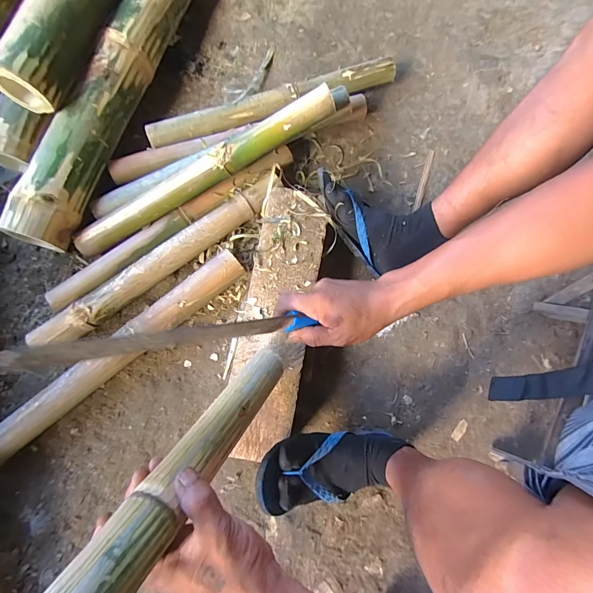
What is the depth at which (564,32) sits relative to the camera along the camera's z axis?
0.78m

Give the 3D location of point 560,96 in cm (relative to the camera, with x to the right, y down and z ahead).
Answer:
(31.6, -23.9, 40.7)

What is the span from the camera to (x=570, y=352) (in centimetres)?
62.8

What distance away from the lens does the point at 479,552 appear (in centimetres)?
19.6

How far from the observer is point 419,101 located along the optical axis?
75.0 cm

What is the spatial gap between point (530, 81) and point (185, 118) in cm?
75.3

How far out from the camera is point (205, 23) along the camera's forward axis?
0.77 metres

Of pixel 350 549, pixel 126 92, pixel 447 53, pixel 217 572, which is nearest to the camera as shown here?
pixel 217 572

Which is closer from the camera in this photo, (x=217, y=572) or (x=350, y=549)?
(x=217, y=572)

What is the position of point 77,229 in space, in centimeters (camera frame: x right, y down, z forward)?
(-39.7, -12.1, 61.6)

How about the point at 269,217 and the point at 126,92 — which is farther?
the point at 126,92

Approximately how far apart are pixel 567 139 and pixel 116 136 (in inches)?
28.17

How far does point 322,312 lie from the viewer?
36.2 cm

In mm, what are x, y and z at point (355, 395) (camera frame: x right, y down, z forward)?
(105, 175, 603)

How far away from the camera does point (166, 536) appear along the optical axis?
25.2cm

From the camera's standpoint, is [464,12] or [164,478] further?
[464,12]

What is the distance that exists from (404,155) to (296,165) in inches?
9.13

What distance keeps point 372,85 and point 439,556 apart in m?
0.78

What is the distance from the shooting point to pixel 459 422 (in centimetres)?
59.8

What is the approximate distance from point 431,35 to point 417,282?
2.496 feet

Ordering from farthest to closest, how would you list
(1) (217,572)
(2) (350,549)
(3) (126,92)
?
(3) (126,92)
(2) (350,549)
(1) (217,572)

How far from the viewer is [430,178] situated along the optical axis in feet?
2.32

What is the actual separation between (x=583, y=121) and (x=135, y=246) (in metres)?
0.67
